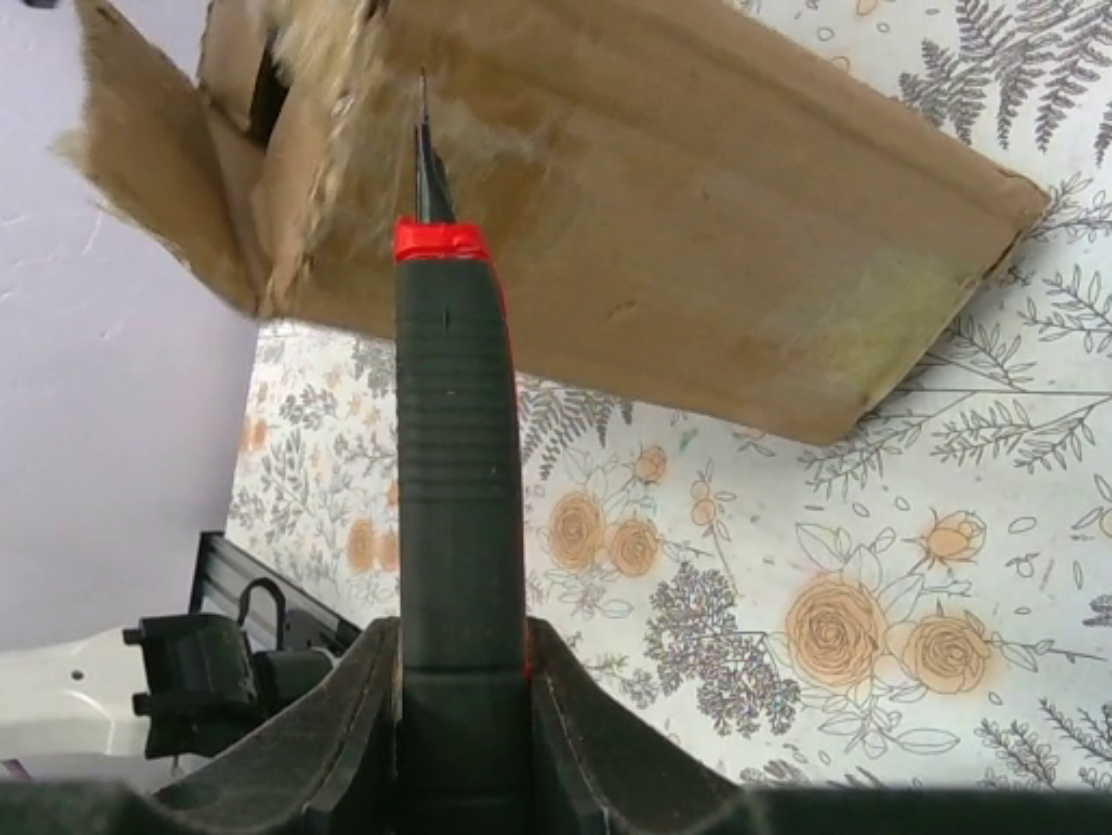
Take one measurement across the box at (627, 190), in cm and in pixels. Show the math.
Physical size ~ 26.3 cm
Endpoints: (88, 68), (995, 274)
Size in the image = sqrt((995 - 88)**2 + (274 - 68)**2) = 930 px
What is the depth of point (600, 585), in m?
0.416
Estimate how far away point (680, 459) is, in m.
0.383
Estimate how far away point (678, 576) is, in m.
0.378
